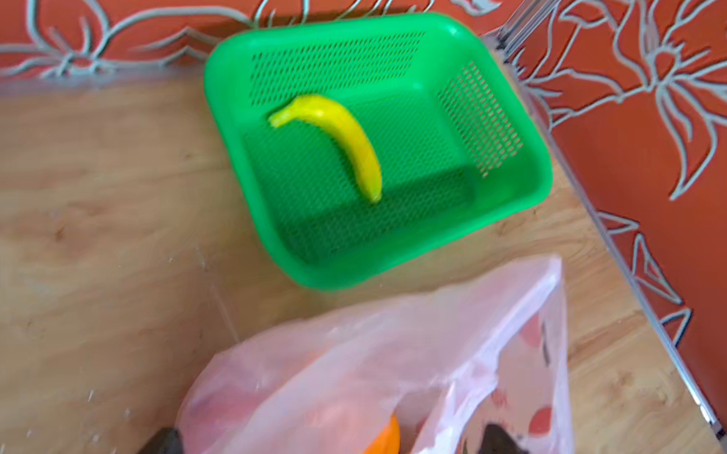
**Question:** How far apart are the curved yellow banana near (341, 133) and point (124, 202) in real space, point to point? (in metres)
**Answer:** approx. 0.252 metres

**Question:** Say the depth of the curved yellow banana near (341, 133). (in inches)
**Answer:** approx. 19.9 inches

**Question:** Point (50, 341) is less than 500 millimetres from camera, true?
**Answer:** yes

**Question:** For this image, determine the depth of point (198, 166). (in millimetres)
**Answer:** approx. 448 millimetres

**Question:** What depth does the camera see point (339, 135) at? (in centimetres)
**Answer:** approx. 50.7 centimetres

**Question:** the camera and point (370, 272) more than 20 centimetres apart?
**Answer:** yes

